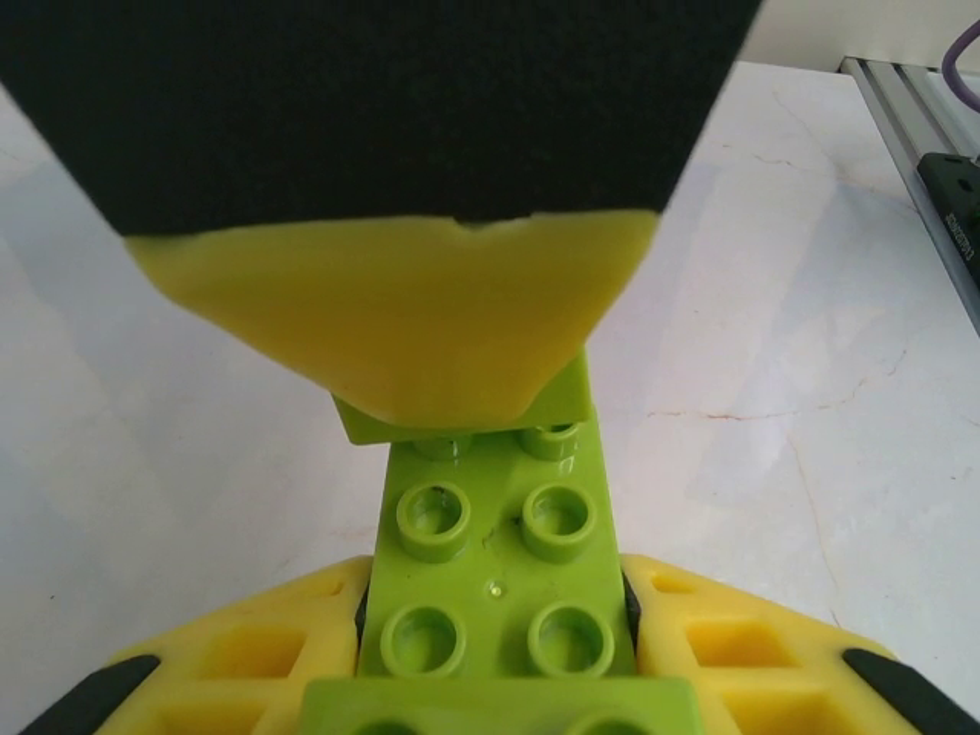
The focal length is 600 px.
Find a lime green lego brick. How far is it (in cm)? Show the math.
Position in the image: (339, 705)
Edge pixels: (303, 706), (695, 706)
Apparent size = 695 - 303 = 392 px
True size ≈ 3.3 cm
Depth = focal length · true size / apparent size = 600 · 3.3 / 392 = 5.1 cm
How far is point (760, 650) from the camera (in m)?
0.064
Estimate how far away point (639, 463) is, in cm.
21.8
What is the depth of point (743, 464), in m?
0.220
